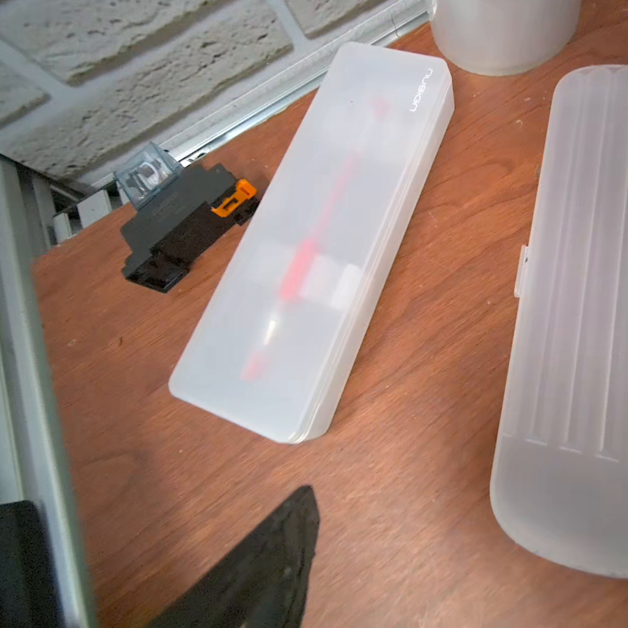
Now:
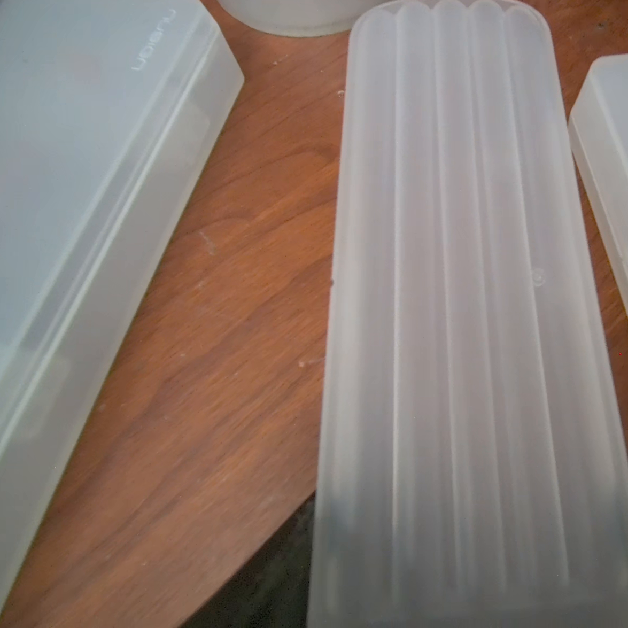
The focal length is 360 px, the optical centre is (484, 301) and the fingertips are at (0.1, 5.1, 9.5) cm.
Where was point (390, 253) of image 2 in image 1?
[557, 243]
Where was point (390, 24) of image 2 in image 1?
[581, 85]
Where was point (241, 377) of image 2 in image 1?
[454, 304]
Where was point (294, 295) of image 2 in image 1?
[485, 259]
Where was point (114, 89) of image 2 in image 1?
[396, 121]
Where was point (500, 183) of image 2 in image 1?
out of view
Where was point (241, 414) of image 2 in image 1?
[454, 325]
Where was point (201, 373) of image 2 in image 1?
[431, 298]
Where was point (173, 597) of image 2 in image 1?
[419, 413]
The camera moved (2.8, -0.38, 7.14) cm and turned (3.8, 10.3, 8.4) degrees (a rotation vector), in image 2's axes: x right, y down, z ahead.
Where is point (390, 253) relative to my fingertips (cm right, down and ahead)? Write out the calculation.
Match in image 1: (557, 243)
Lens distortion: small
Without the rotation = (557, 243) rotated by (-3.8, -10.3, -8.4) degrees = (484, 263)
Shift in x = 484 - 390 = 94 px
Pixels from centre = 484 - 484 = 0 px
Depth = (focal length * move right - pixels from centre * move ahead) / shift = (360 * 2.8 - 0 * 7.14) / 94 = (1008 - 0) / 94 = 1008 / 94 = 10.7 cm
Right of the camera = (x - centre x) * depth / focal length = (390 - 484) * 10.7 / 360 = -2.8 cm
Down from the camera = (y - centre y) * depth / focal length = (253 - 301) * 10.7 / 360 = -1.4 cm
Offset = (right, down, depth) - fingertips = (-2.8, -1.4, 10.7) - (0.1, 5.1, 9.5) = (-2.9, -6.5, 1.2) cm
Between the fingers? no
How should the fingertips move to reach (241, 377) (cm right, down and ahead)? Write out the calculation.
Match in image 1: (454, 304)
Lens distortion: small
Without the rotation = (454, 304) rotated by (-3.8, -10.3, -8.4) degrees = (390, 338)
Shift in x = 390 - 241 = 149 px
Pixels from centre = 390 - 484 = -94 px
Depth = (focal length * move right - pixels from centre * move ahead) / shift = (360 * 2.8 - (-94) * 7.14) / 149 = (1008 - (-671.16)) / 149 = 1679.16 / 149 = 11.3 cm
Right of the camera: about -7.6 cm
Down from the camera: about 2.2 cm
Offset = (right, down, depth) - fingertips = (-7.6, 2.2, 11.3) - (0.1, 5.1, 9.5) = (-7.7, -2.9, 1.8) cm
Between the fingers? no
